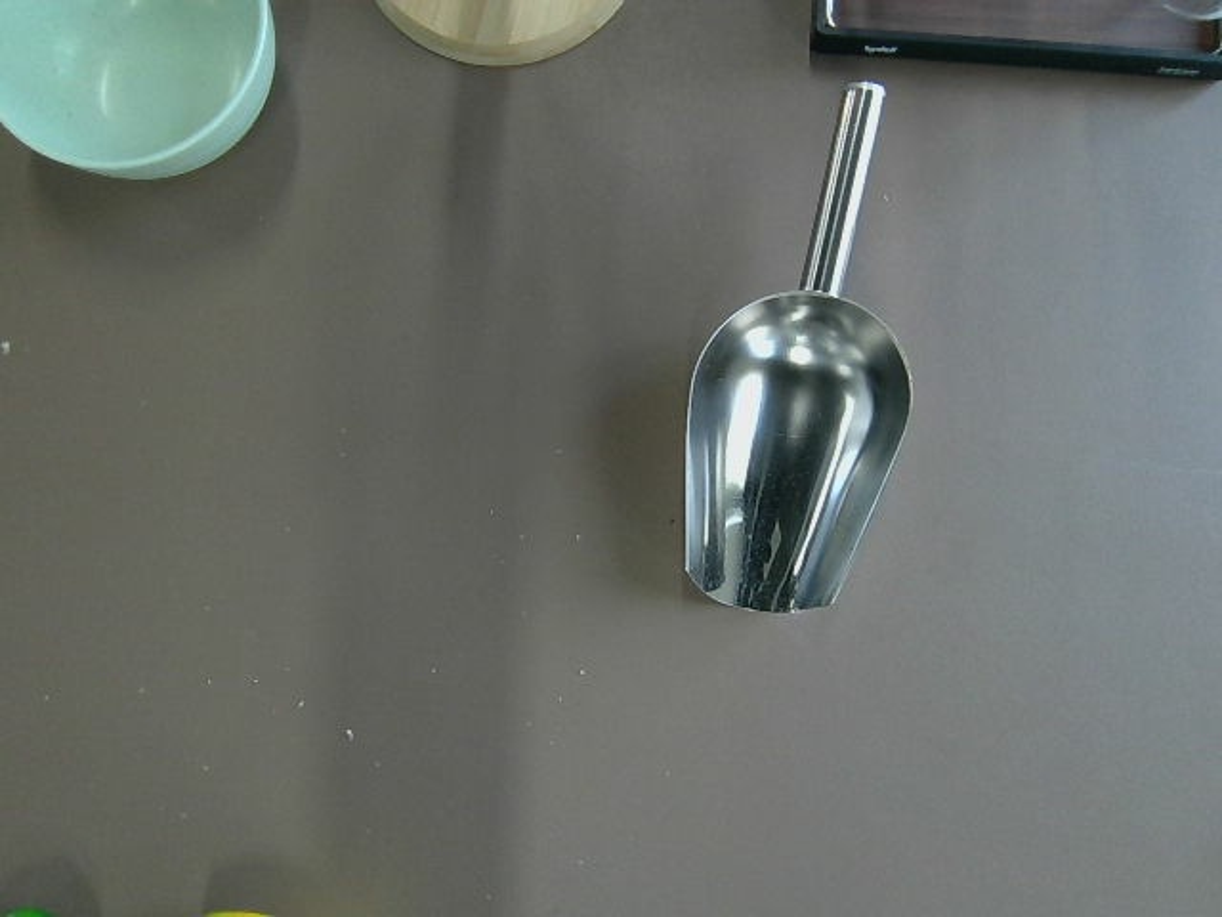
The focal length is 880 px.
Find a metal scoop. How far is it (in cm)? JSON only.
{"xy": [799, 400], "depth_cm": 40.1}
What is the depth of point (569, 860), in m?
0.410
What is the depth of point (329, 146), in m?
0.442
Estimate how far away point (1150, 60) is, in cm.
42.5
